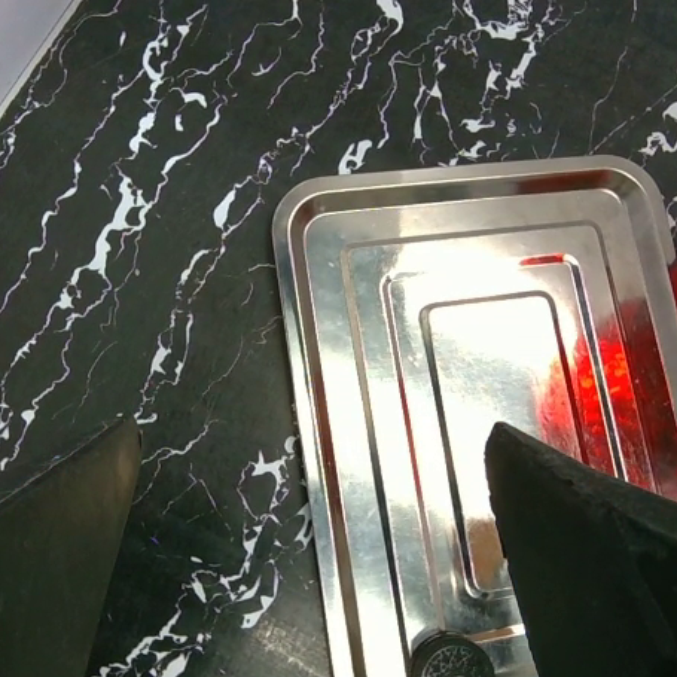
Input: distance gripper fingertips→the small black round cap (centimeters)? Leave out the unit.
Output: 23.3
